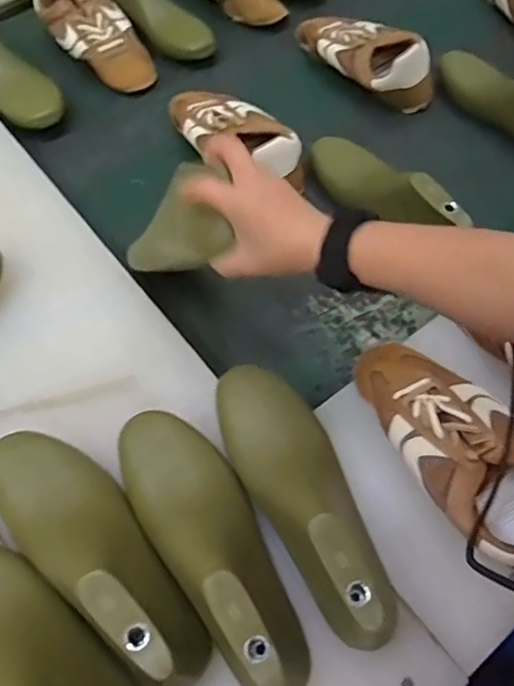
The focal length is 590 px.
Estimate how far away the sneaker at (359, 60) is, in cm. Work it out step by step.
Edge pixels: (300, 23), (429, 105)
Real span across the line of sight: about 21.4 cm
Apparent span = sqrt((429 - 300)^2 + (105 - 23)^2) = 153 px
Depth = focal length * real span / apparent span = 590 * 21.4 / 153 = 82.5 cm
